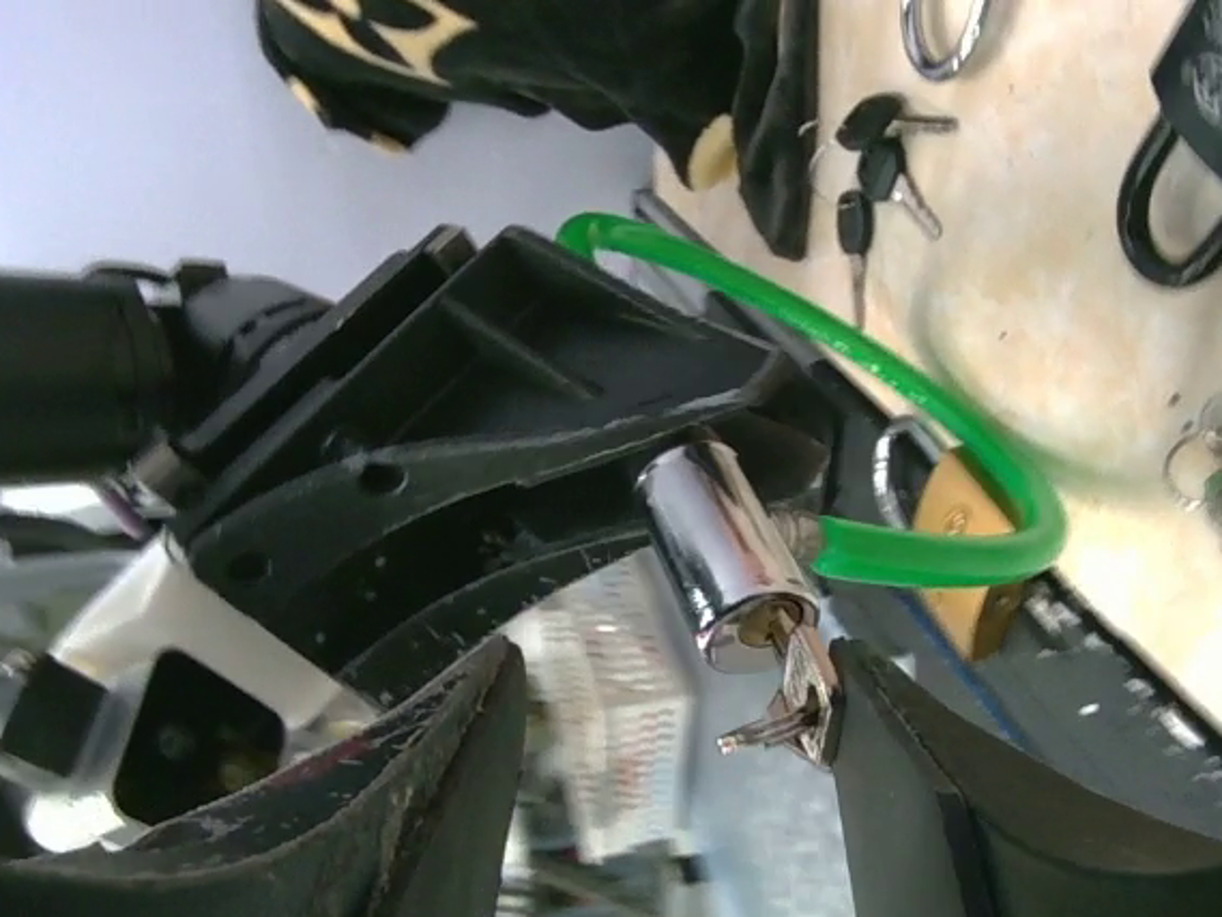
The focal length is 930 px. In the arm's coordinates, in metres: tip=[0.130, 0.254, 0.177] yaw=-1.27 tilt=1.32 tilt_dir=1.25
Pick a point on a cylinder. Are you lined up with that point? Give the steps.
Cylinder: pixel (729, 563)
Going straight down, the gripper lands at: (719, 645)
Offset right in the image ≈ 0.000 m
Offset up in the image ≈ 0.014 m
Image right, in the arm's axes = (cos(yaw), sin(yaw)) = (cos(-1.27), sin(-1.27)) = (0.296, -0.955)
Image up, in the arm's axes = (-sin(yaw), cos(yaw)) = (0.955, 0.296)
Move = offset right * image right + offset up * image up = 0.000 * (0.296, -0.955) + 0.014 * (0.955, 0.296) = (0.013, 0.004) m
Target = tip + move = (0.130, 0.254) + (0.013, 0.004) = (0.143, 0.258) m
Distance to move = sqrt(0.013^2 + 0.004^2) = 0.014 m
Lined up (within 0.02 m)? 0.014 < 0.02, so yes
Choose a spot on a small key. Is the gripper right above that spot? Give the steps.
Small key: pixel (885, 183)
Going straight down, the gripper lands at: (719, 645)
Offset right in the image ≈ -0.229 m, after correcting for the viewing angle (in raw pixels, the point is right of the landing spot)
Offset up in the image ≈ 0.093 m
Image right, in the arm's axes = (cos(yaw), sin(yaw)) = (cos(-1.27), sin(-1.27)) = (0.296, -0.955)
Image up, in the arm's axes = (-sin(yaw), cos(yaw)) = (0.955, 0.296)
Move = offset right * image right + offset up * image up = -0.229 * (0.296, -0.955) + 0.093 * (0.955, 0.296) = (0.021, 0.246) m
Target = tip + move = (0.130, 0.254) + (0.021, 0.246) = (0.151, 0.500) m
Distance to move = sqrt(0.021^2 + 0.246^2) = 0.247 m
Lined up (within 0.02 m)? 0.247 >= 0.02, so no
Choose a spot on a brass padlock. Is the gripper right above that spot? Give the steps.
Brass padlock: pixel (956, 510)
Going straight down, the gripper lands at: (719, 645)
Offset right in the image ≈ -0.153 m, after correcting for the viewing angle (in raw pixels, the point is right of the landing spot)
Offset up in the image ≈ -0.026 m, after correcting for the viewing angle (in raw pixels, the point is above the landing spot)
Image right, in the arm's axes = (cos(yaw), sin(yaw)) = (cos(-1.27), sin(-1.27)) = (0.296, -0.955)
Image up, in the arm's axes = (-sin(yaw), cos(yaw)) = (0.955, 0.296)
Move = offset right * image right + offset up * image up = -0.153 * (0.296, -0.955) + (-0.026) * (0.955, 0.296) = (-0.070, 0.138) m
Target = tip + move = (0.130, 0.254) + (-0.070, 0.138) = (0.060, 0.392) m
Distance to move = sqrt((-0.070)^2 + 0.138^2) = 0.155 m
Lined up (within 0.02 m)? 0.155 >= 0.02, so no
